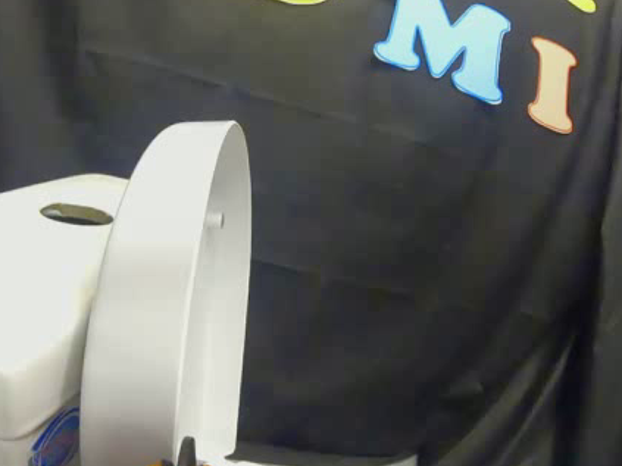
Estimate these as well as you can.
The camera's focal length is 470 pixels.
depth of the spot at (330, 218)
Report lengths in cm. Approximately 109 cm
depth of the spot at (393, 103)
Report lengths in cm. Approximately 107 cm
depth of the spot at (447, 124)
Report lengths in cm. Approximately 111 cm
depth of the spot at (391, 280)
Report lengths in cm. Approximately 116 cm
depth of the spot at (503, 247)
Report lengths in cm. Approximately 122 cm
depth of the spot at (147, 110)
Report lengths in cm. Approximately 92 cm
